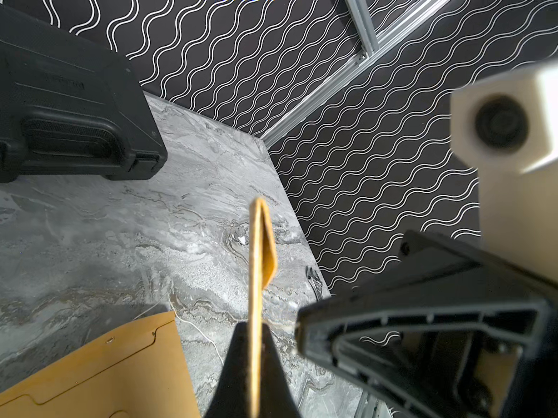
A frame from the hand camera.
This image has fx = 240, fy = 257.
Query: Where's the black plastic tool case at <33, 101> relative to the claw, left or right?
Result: left
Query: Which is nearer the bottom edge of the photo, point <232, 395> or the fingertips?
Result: point <232, 395>
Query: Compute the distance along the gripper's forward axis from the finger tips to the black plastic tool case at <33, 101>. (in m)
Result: 0.185 m
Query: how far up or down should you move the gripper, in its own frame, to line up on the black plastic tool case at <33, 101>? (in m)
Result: 0.065 m up
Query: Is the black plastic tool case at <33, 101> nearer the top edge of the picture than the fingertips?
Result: yes
